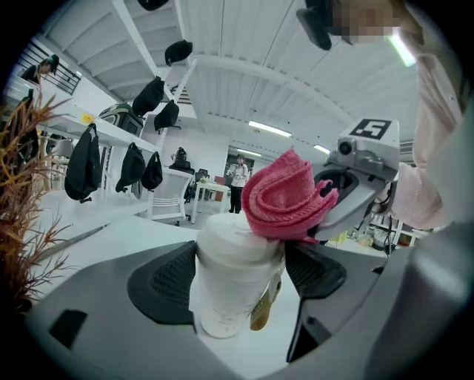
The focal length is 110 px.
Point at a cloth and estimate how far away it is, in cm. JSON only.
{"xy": [284, 203], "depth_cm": 7.4}
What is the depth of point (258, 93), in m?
2.02
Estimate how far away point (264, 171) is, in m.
0.09
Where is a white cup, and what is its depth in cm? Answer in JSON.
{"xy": [239, 261], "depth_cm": 6.5}
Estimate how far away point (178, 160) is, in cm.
213.6
